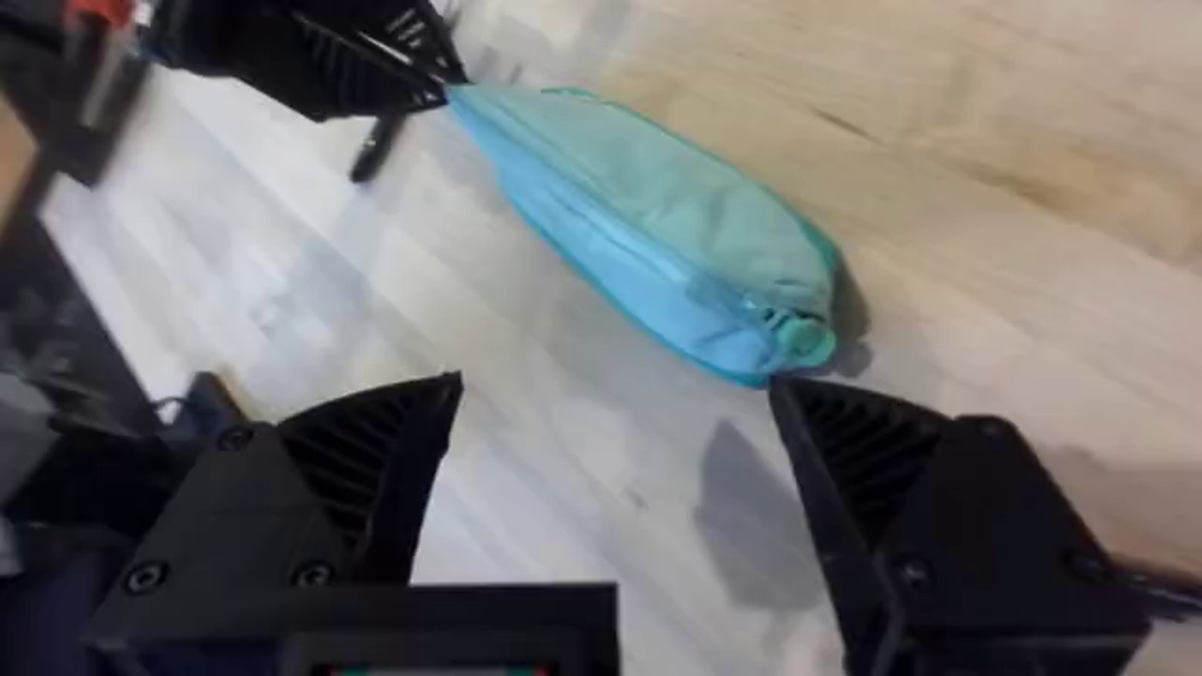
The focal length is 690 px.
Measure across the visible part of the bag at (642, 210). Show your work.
True span: about 21.0 cm
Edges: (474, 84), (831, 353)
Span in the image = sqrt((831 - 474)^2 + (353 - 84)^2) = 447 px
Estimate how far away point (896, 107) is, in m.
0.319
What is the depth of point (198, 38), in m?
0.304
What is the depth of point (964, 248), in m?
0.296
